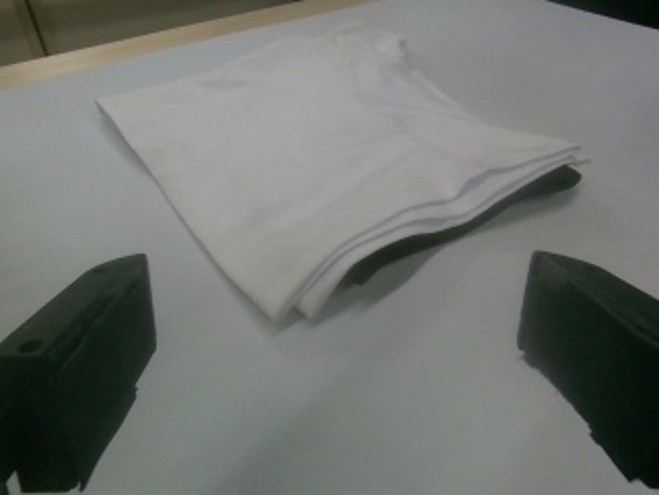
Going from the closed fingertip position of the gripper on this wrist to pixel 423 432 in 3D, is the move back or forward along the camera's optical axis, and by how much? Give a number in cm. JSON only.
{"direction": "forward", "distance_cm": 3.9}

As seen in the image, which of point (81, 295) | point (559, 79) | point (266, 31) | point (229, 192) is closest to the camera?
point (81, 295)

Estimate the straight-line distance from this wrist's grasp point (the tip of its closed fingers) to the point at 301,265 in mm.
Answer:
87

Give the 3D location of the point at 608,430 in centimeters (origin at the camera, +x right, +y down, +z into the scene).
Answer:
(4.5, 3.0, 7.6)

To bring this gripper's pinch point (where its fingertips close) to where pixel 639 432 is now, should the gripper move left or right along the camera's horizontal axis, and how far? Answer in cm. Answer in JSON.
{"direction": "right", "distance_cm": 4.7}

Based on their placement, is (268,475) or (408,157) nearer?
(268,475)

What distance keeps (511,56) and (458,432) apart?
14.05 inches

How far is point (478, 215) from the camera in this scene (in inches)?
9.43

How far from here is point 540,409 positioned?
0.16 m

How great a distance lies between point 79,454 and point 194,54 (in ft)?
1.19

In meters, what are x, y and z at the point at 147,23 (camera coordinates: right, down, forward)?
(-0.583, -0.715, 1.377)

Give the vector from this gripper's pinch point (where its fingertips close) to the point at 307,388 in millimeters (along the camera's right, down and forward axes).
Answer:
(-8, 43, 46)

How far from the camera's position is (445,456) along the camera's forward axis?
148mm

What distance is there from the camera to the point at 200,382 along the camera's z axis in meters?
0.16

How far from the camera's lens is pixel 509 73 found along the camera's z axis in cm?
37.6

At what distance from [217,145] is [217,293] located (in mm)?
118

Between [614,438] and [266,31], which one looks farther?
[266,31]

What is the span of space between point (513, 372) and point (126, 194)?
0.20 meters

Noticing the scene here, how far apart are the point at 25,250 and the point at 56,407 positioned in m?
0.17

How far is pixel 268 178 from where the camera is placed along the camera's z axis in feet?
0.82

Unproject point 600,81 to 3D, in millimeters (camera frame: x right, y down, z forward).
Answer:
(216, -133, 375)

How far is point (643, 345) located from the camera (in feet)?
0.23

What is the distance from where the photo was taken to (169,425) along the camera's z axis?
0.477 feet

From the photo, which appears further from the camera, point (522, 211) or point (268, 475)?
point (522, 211)

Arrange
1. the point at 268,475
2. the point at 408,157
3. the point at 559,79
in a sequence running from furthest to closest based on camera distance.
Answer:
the point at 559,79, the point at 408,157, the point at 268,475

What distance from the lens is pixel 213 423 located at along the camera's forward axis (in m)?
0.15
